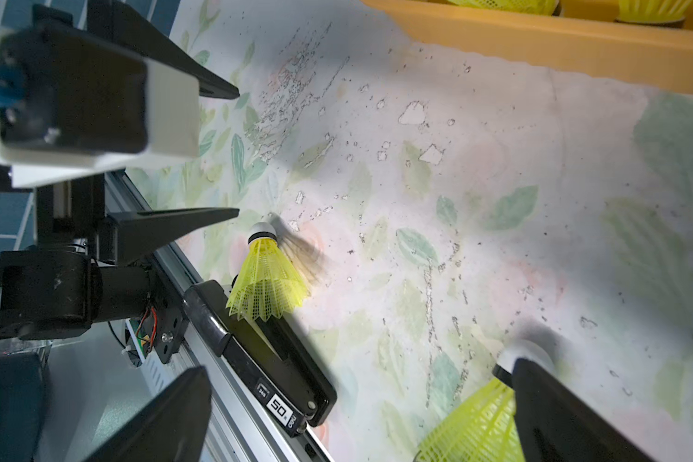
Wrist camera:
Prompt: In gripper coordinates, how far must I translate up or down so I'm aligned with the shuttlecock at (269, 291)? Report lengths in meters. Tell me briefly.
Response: Shift 0.098 meters down.

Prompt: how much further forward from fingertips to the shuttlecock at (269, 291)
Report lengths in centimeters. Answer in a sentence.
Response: The shuttlecock at (269, 291) lies ahead of the gripper tips, along the gripper axis, by 14.3 centimeters.

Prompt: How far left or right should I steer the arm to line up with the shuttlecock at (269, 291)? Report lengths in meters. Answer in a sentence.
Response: The horizontal offset in the image from the tool tip to the shuttlecock at (269, 291) is 0.072 meters left.

